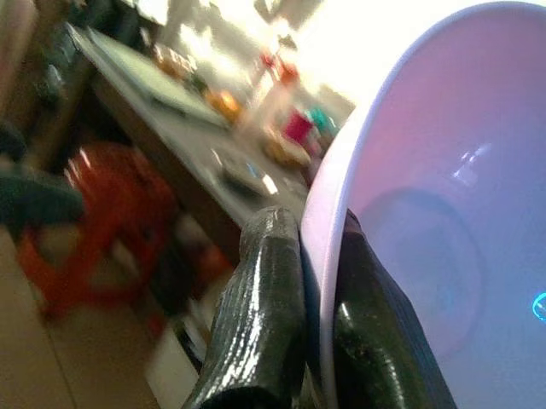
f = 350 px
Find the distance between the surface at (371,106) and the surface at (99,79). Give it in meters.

About 1.004 meters

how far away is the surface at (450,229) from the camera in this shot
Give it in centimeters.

About 14.3 centimeters

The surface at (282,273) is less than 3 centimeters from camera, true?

No

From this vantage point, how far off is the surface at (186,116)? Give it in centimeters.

About 87.5 centimeters

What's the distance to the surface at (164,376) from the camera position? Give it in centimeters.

About 94.5 centimeters

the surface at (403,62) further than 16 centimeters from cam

No

